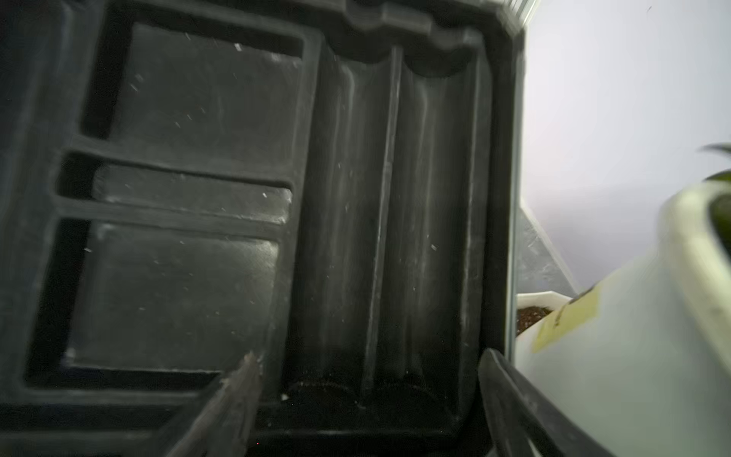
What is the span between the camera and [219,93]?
0.131 meters

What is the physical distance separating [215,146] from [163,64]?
4.5 centimetres

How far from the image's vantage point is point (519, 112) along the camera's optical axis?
125 millimetres

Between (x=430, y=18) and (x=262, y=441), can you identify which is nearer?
(x=262, y=441)

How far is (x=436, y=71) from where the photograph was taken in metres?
0.140

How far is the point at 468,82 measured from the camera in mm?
136

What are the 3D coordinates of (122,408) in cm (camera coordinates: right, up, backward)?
(-10.3, -7.3, -10.7)

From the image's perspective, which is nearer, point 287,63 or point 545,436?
point 545,436

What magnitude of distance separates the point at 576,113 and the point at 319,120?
367 mm

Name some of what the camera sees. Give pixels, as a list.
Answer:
- pot (633, 336)

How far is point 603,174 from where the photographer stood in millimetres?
294

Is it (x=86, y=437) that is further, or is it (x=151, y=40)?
(x=151, y=40)

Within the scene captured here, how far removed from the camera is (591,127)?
1.034 ft

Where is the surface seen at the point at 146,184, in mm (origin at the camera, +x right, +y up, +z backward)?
(-105, 17, -121)

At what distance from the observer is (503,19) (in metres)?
0.126

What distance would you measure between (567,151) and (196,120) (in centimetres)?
40.9

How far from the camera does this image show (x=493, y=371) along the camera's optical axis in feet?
0.280

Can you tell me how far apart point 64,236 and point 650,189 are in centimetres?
44.1
